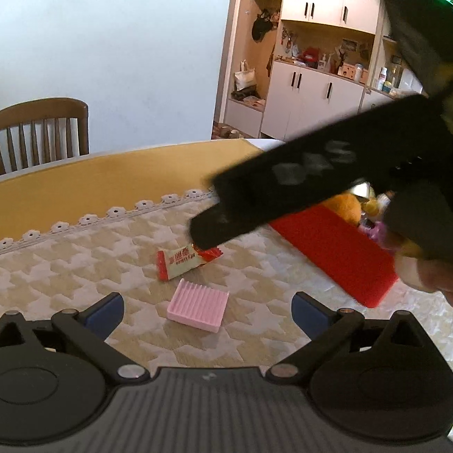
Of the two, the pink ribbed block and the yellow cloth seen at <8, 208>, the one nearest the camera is the pink ribbed block.
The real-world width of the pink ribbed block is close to 0.04 meters.
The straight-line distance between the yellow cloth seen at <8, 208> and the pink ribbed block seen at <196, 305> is 0.28 meters.
